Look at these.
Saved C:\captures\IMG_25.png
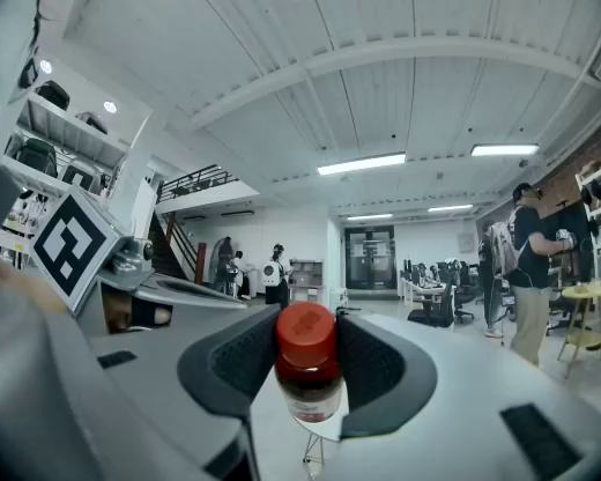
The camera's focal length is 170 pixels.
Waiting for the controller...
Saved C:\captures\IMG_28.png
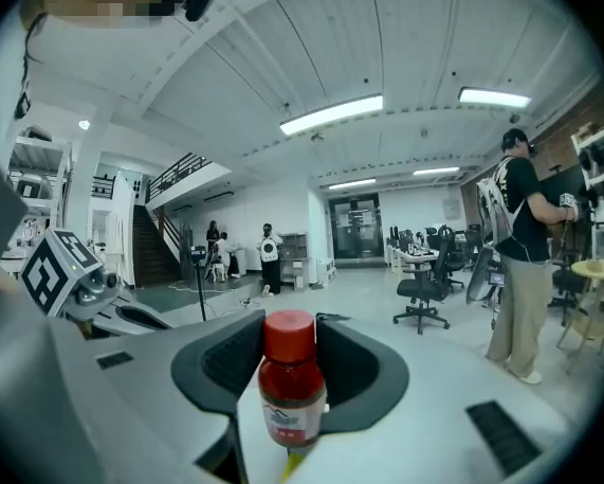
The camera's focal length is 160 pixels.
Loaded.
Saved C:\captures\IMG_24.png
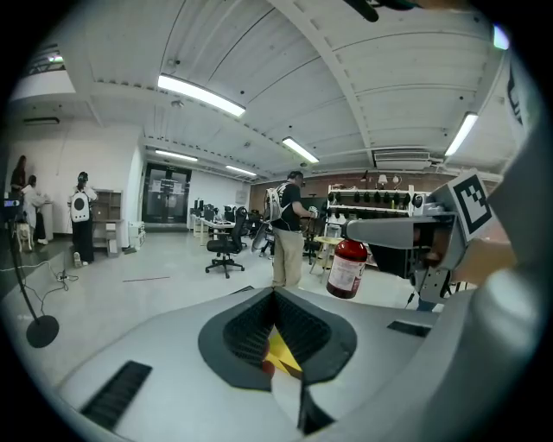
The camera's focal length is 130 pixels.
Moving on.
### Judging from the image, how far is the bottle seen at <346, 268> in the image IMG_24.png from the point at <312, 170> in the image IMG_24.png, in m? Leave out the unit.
4.86

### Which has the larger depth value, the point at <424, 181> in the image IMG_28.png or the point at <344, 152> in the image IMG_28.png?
point at <424, 181> in the image IMG_28.png

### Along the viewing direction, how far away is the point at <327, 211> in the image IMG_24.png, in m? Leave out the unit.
3.59

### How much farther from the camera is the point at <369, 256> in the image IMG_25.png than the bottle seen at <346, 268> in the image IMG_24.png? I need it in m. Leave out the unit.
6.29

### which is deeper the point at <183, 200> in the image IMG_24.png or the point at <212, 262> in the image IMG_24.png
point at <183, 200> in the image IMG_24.png

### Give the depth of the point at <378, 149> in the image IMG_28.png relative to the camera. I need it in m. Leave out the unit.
3.06

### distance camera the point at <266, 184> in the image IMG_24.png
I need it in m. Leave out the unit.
5.88

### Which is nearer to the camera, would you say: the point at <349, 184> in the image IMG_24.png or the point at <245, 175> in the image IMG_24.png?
point at <349, 184> in the image IMG_24.png

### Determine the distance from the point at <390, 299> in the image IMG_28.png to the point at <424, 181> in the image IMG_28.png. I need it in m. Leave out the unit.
4.31

